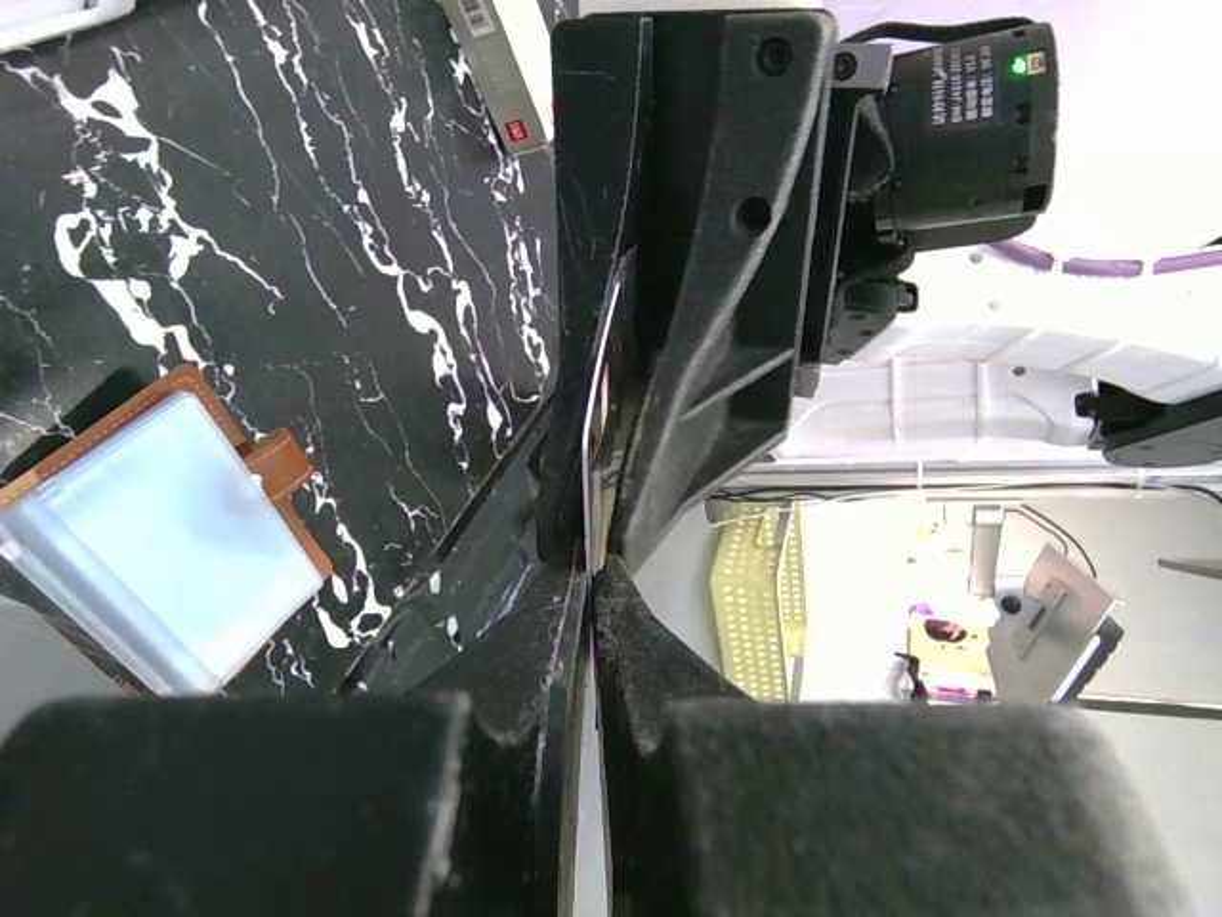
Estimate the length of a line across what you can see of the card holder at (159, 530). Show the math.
Physical size ≈ 9.7 cm
Edges: (84, 433), (278, 628)
Size in the image = √((278 - 84)² + (628 - 433)²) = 275 px
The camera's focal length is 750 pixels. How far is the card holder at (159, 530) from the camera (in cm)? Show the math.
Distance = focal length · physical size / size in the image = 750 · 9.7 / 275 = 26.5 cm
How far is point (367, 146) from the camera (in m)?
0.368
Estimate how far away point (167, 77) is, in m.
0.269
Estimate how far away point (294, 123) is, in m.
0.325
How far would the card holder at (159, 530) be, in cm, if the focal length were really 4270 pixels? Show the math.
Distance = focal length · physical size / size in the image = 4270 · 9.7 / 275 = 150.6 cm
